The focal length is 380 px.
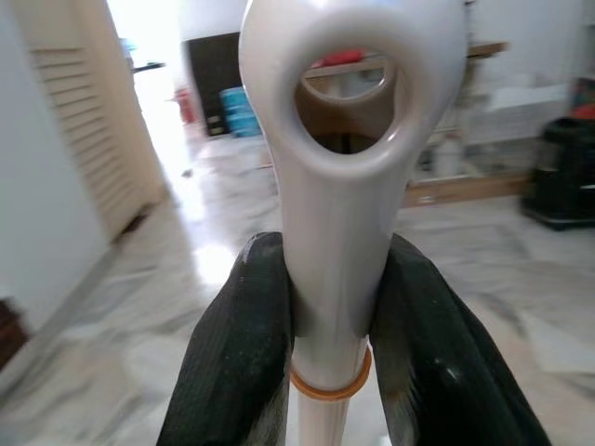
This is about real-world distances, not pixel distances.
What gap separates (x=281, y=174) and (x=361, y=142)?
15mm

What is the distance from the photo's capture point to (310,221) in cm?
6.6

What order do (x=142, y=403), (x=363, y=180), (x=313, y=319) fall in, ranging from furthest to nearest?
1. (x=142, y=403)
2. (x=313, y=319)
3. (x=363, y=180)

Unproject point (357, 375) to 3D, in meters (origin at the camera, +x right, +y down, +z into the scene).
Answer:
(0.015, 0.042, 0.101)

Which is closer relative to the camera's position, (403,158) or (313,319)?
(403,158)

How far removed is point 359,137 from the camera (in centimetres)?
6.6

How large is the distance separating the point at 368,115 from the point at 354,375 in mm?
69

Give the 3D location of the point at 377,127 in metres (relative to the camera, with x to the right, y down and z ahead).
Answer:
(0.013, -0.016, 0.065)

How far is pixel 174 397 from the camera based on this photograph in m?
0.060

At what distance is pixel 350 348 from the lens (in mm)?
91

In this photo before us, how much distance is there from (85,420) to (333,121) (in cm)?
115.3

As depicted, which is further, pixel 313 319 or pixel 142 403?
pixel 142 403

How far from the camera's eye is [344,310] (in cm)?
7.8

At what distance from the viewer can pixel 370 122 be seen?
0.215 ft

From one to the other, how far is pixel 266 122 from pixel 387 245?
32mm

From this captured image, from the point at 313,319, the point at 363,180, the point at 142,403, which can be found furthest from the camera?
the point at 142,403

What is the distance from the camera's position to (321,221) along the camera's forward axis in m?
0.065

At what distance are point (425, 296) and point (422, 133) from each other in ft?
0.094

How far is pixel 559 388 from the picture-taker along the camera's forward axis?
0.875 metres

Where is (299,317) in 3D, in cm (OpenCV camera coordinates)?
(-0.1, 2.1, 8.2)

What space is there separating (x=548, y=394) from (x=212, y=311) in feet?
3.471

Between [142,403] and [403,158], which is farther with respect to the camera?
[142,403]

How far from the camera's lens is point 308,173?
61 millimetres
